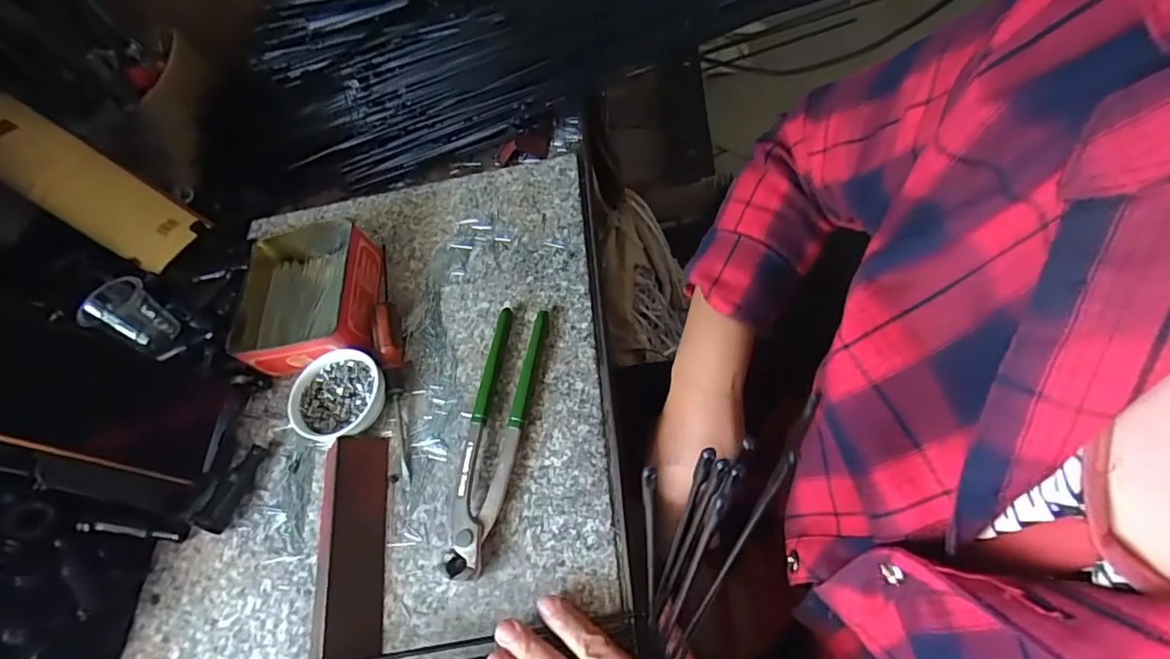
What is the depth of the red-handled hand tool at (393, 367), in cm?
41.5
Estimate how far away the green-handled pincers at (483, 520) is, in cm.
38.7
